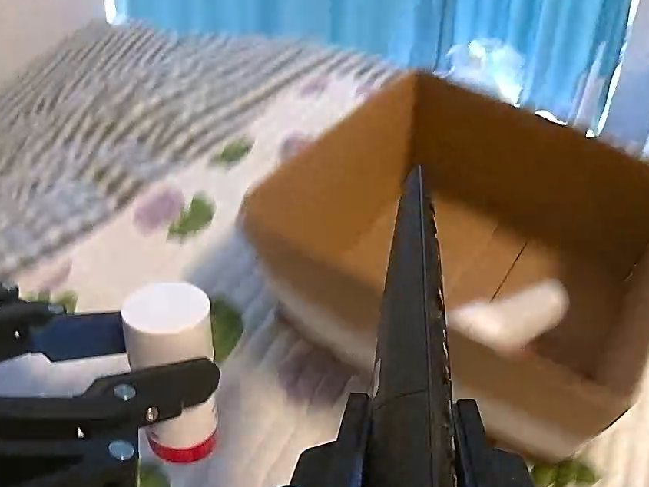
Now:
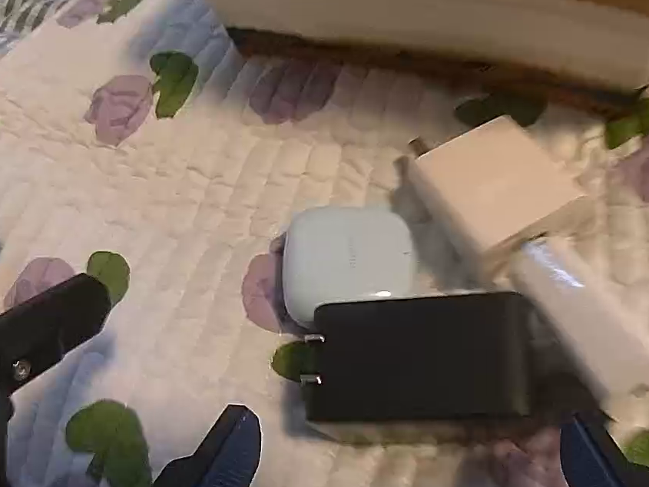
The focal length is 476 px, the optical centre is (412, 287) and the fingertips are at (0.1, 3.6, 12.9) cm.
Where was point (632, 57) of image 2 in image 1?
[562, 448]
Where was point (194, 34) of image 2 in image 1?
[245, 286]
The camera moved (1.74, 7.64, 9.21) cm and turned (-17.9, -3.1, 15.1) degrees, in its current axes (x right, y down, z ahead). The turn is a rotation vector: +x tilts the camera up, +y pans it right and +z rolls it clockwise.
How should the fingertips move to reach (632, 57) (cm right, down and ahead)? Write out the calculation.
Same point in image 1: (562, 448)
Lens distortion: too large to triangulate
Estimated depth ≈ 15.5 cm
Right of the camera ≈ 8.6 cm
Down from the camera ≈ -9.0 cm
Offset = (right, down, depth) − fingertips = (8.6, -9.0, 15.5) − (0.1, 3.6, 12.9) = (8.5, -12.6, 2.6) cm
Would closing now pinch that exact spot? no
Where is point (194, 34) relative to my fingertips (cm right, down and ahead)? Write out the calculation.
Same point in image 1: (245, 286)
Lens distortion: too large to triangulate
Estimated depth ≈ 22.9 cm
Right of the camera ≈ -12.8 cm
Down from the camera ≈ -14.9 cm
Offset = (right, down, depth) − fingertips = (-12.8, -14.9, 22.9) − (0.1, 3.6, 12.9) = (-12.9, -18.5, 10.0) cm
Would closing now pinch that exact spot? no
